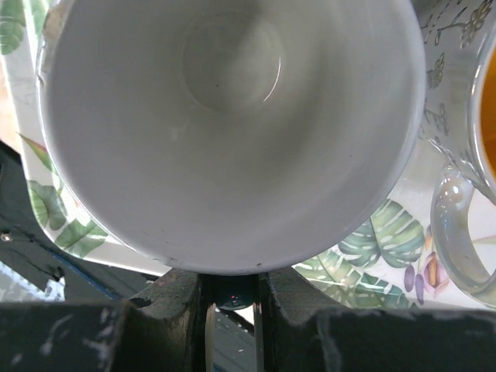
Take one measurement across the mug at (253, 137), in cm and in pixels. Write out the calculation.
Physical size ≈ 8.5 cm
Opposite edges: (44, 137), (415, 137)
Size in pixels = 415 − 44 = 371 px
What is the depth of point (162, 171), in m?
0.109
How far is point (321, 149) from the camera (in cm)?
10.5
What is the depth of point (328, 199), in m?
0.093
